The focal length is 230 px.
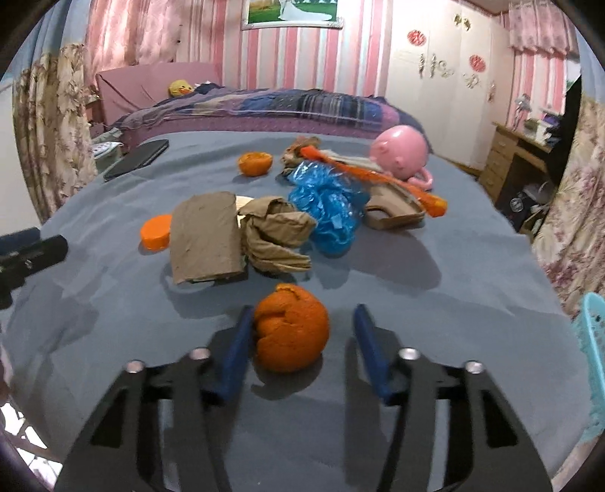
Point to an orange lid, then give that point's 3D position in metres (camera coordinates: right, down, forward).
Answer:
(155, 230), at (-0.128, -0.016, 0.173)

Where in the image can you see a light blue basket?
[593, 341]

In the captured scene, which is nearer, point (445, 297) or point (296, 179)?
point (445, 297)

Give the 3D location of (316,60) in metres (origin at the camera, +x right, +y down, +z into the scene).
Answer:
(0.173, -2.404, 2.269)

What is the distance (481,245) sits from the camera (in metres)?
0.199

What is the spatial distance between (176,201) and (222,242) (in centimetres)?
14.1

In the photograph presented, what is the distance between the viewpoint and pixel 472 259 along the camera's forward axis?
7.17 inches

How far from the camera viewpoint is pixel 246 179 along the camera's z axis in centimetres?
27.4

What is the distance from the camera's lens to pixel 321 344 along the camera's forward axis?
0.348 feet

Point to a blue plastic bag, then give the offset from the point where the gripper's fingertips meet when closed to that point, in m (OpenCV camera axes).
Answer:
(326, 203), offset (0.016, -0.070, 0.039)

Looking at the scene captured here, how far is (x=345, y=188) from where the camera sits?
179 mm

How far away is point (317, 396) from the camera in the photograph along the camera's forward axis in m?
0.098

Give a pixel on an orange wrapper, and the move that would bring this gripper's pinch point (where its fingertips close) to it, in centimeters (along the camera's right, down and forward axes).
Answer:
(378, 178), offset (5.9, -9.3, 4.4)

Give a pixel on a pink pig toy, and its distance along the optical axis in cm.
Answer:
(400, 151), 26.9 cm

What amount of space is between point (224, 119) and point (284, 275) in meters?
1.285

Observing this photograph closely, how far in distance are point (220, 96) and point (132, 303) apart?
1.872 m

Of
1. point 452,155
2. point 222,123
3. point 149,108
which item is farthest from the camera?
point 452,155

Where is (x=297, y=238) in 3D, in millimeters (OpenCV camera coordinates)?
(-4, -6, 146)

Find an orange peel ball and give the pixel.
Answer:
(289, 327)

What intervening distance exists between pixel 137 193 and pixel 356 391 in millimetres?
315

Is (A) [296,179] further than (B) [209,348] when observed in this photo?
Yes

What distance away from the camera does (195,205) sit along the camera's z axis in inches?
5.52

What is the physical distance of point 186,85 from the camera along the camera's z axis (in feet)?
5.911
